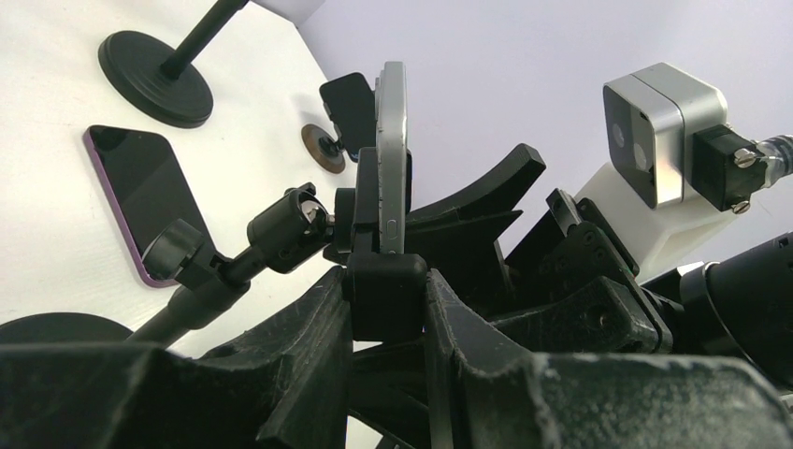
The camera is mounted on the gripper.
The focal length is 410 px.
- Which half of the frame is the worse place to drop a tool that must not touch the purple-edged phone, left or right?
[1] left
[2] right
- [1]
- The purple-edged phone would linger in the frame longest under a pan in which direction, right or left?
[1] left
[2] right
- [1]
